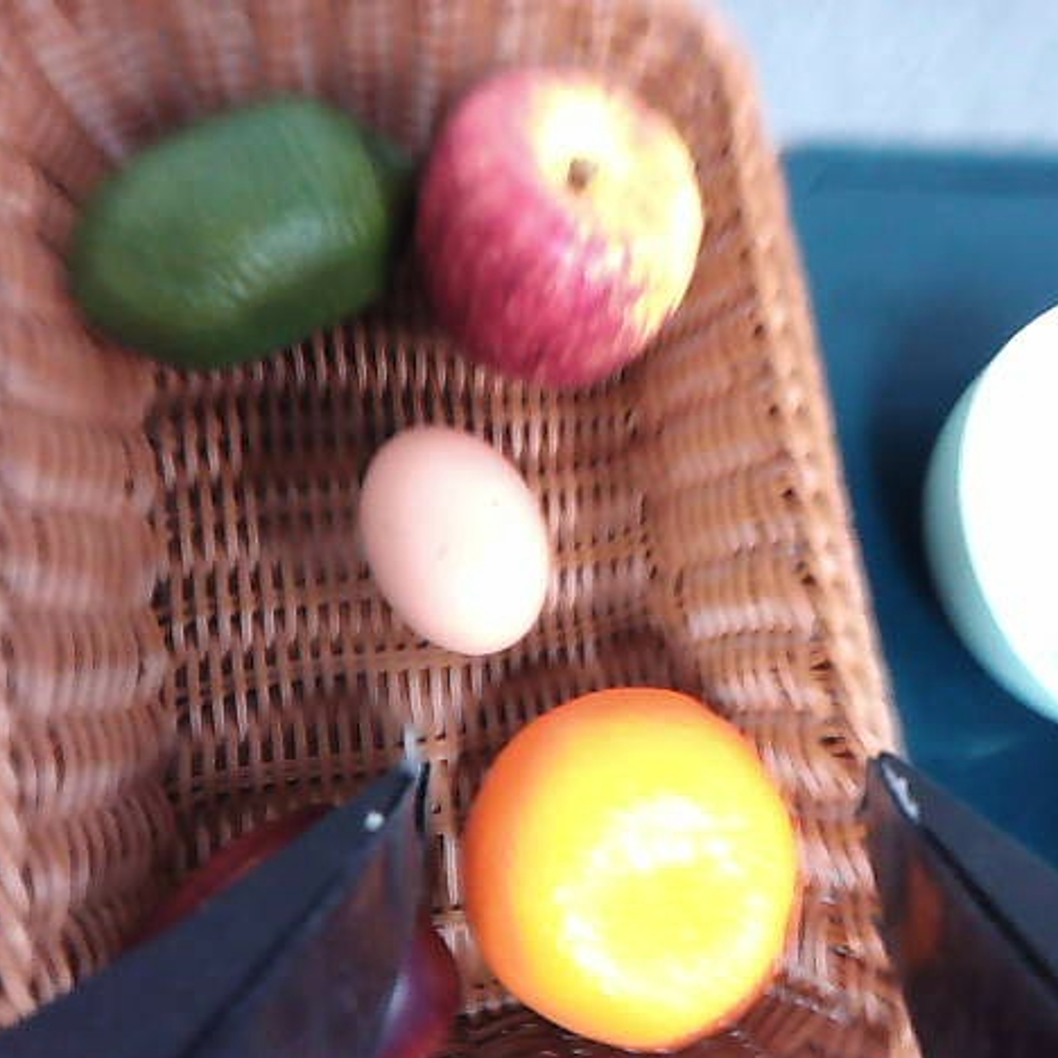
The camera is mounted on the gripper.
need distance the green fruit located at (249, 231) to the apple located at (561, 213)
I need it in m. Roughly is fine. 0.07 m or so.
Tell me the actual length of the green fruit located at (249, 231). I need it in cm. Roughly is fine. Roughly 8 cm at its longest.
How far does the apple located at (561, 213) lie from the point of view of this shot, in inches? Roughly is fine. That's 9 in.
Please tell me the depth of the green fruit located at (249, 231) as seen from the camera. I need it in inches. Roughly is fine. Depth: 9 in.
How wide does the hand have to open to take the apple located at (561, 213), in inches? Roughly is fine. It measures about 3 in.
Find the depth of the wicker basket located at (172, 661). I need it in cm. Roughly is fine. Roughly 25 cm from the viewpoint.
